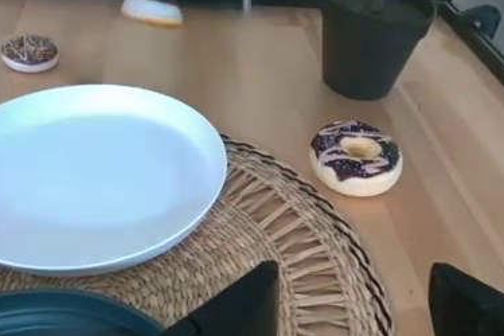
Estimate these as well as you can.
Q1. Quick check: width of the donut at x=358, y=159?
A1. 8.0 cm

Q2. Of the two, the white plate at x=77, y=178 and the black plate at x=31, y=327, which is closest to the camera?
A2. the black plate

